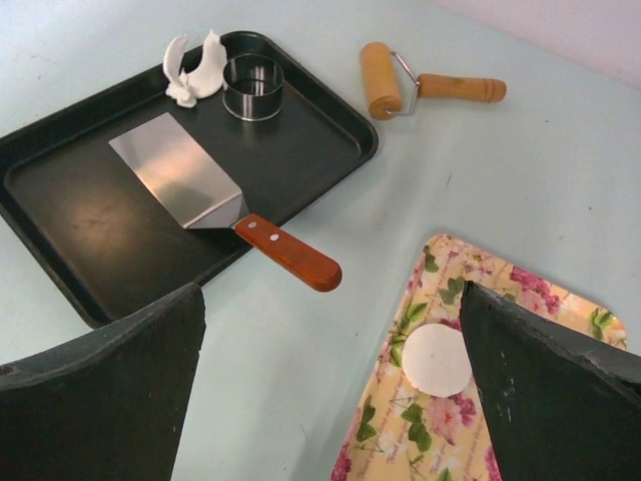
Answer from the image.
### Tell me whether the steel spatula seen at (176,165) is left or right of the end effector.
left

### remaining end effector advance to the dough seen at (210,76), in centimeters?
38 centimeters

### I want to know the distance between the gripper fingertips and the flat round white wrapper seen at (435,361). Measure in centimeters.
26 centimeters

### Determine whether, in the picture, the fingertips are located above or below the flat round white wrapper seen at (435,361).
above

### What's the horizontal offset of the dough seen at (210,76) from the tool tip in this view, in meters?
0.14 meters to the left

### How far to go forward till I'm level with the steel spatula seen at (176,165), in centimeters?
26 centimeters

